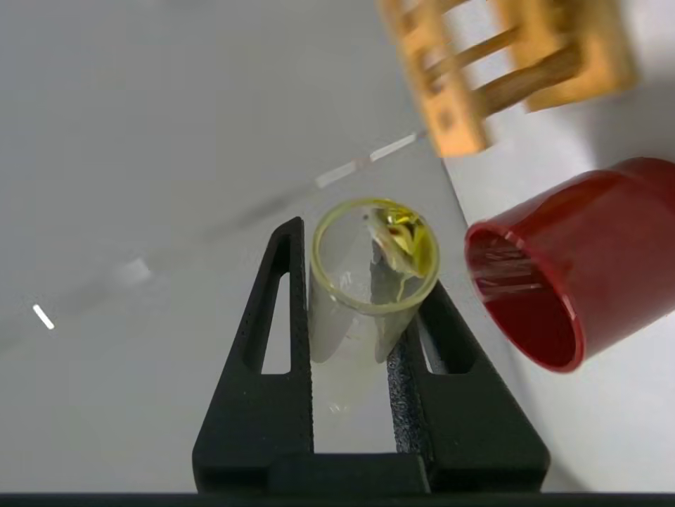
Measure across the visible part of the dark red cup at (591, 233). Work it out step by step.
Real span ≈ 7.4 cm
Edge pixels: (562, 184), (646, 325)
Apparent span = √((646 − 562)² + (325 − 184)²) = 164 px
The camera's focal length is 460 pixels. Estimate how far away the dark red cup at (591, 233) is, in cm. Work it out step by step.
Depth = focal length × real span / apparent span = 460 × 7.4 / 164 = 20.8 cm
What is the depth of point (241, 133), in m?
0.396
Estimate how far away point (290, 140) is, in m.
0.406
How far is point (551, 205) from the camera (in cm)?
21.3
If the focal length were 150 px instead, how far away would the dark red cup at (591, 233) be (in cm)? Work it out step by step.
Depth = focal length × real span / apparent span = 150 × 7.4 / 164 = 6.8 cm
